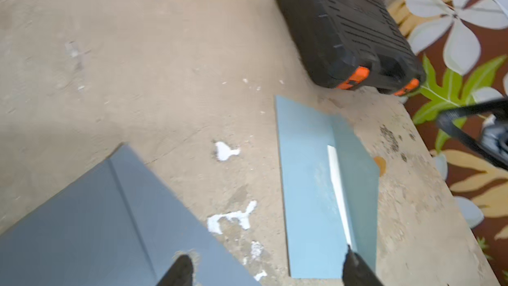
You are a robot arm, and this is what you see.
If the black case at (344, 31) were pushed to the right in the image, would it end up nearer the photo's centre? No.
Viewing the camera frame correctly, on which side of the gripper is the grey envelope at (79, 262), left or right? Left.
